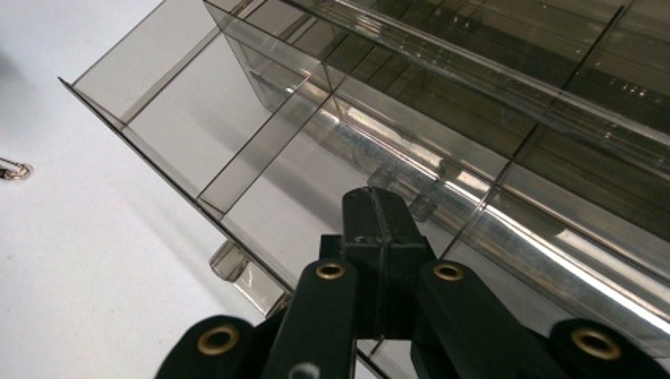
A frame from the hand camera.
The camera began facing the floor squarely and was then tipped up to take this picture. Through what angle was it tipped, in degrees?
27
